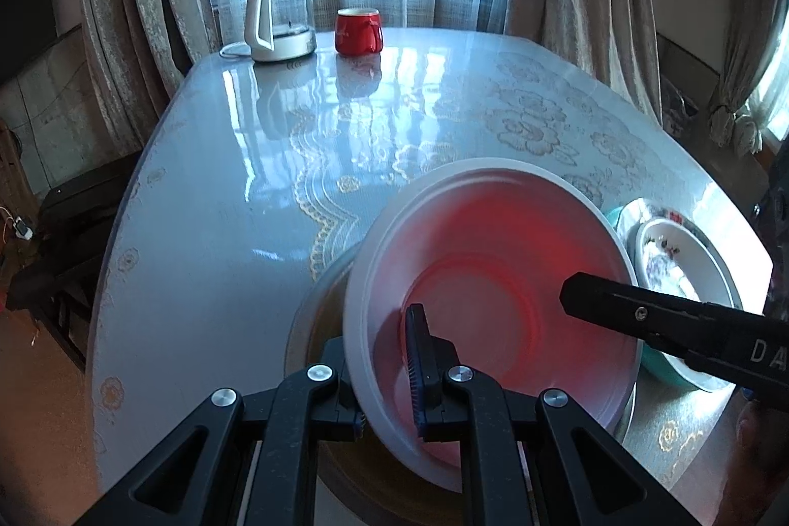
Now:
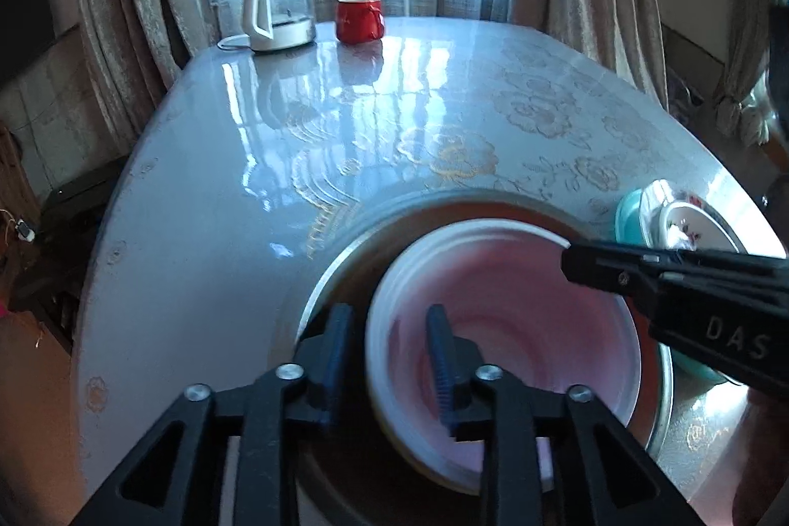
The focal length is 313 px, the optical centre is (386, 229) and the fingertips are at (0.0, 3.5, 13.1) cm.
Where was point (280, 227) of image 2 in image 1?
[283, 239]
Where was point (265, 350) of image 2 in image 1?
[280, 353]
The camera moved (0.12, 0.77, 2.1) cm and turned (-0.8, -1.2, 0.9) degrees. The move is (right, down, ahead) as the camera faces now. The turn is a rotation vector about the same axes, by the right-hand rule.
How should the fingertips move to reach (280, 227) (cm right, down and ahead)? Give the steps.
Match in image 1: (283, 239)
Lens distortion: too large to triangulate
Depth by eye ≈ 21.0 cm
Right of the camera ≈ -7.4 cm
Down from the camera ≈ -0.1 cm
From the fingertips = (right, down, depth) - fingertips = (-7.4, -0.1, 21.0) - (0.0, 3.5, 13.1) = (-7.4, -3.6, 7.9) cm
If I closed now, would that point be between the fingertips? no
